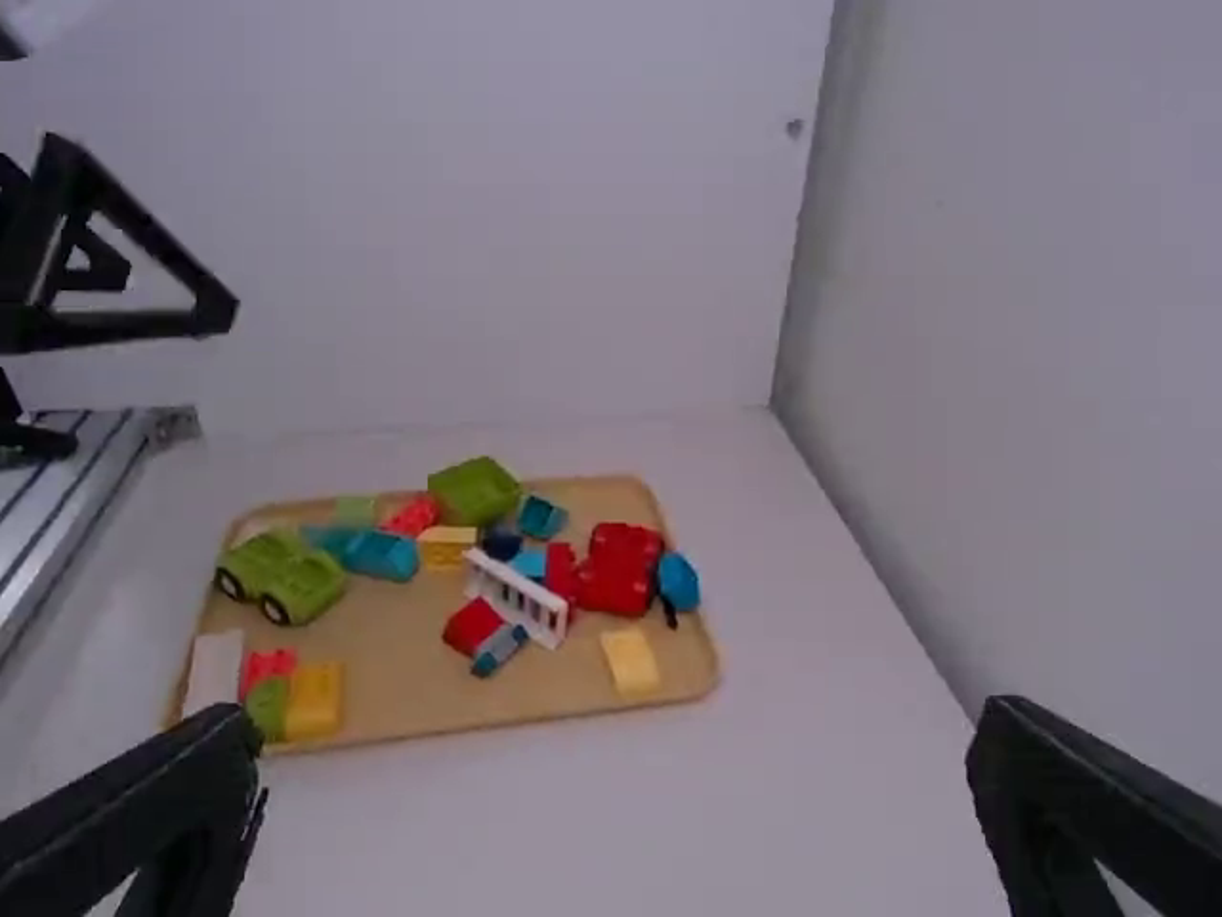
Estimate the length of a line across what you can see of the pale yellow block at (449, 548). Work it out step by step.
Real size ≈ 4.3 cm
Endpoints: (419, 548), (470, 548)
Apparent size = 470 - 419 = 51 px
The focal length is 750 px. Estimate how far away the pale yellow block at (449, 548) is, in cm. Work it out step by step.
Depth = focal length * real size / apparent size = 750 * 4.3 / 51 = 63.2 cm
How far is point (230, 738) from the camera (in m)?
0.09
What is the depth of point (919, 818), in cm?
46.6
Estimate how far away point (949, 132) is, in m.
0.55
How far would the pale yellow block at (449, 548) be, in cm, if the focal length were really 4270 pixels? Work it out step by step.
Depth = focal length * real size / apparent size = 4270 * 4.3 / 51 = 360.0 cm
